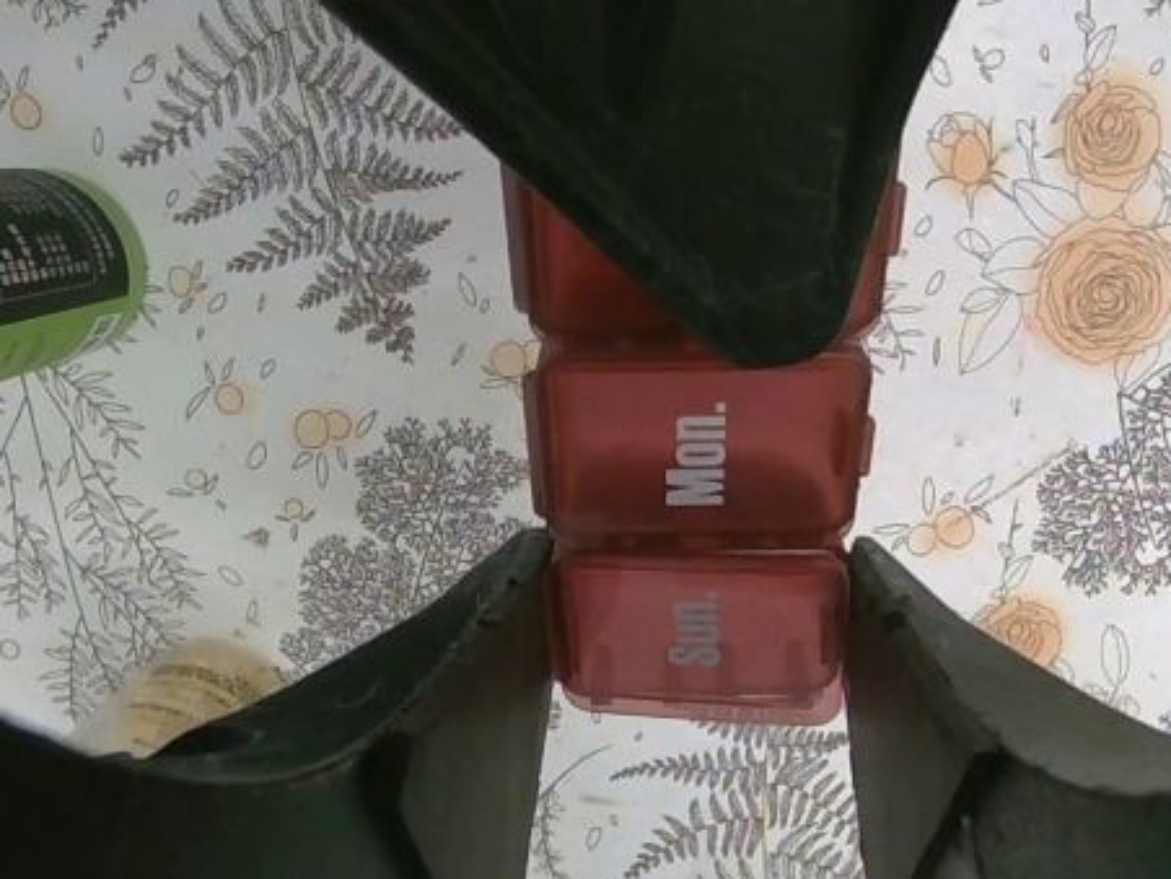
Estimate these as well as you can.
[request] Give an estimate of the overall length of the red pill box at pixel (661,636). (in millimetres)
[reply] 37 mm
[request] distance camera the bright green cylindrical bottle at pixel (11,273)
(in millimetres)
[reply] 216 mm
